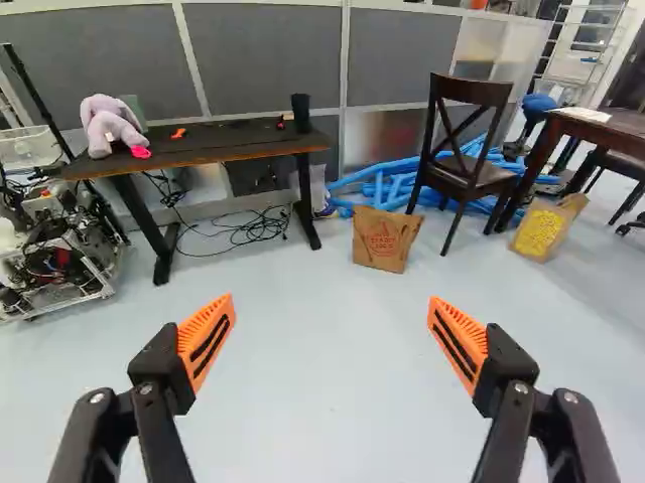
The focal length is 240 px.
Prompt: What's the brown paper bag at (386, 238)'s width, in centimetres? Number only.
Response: 31.7

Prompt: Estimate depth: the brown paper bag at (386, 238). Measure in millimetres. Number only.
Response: 1328

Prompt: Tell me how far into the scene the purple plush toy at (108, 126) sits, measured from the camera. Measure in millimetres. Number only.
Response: 945

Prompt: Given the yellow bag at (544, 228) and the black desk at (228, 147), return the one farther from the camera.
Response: yellow bag

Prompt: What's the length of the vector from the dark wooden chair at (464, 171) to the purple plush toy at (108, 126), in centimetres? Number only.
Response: 157.2

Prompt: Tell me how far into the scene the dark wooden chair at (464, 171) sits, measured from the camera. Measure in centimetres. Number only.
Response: 120.1

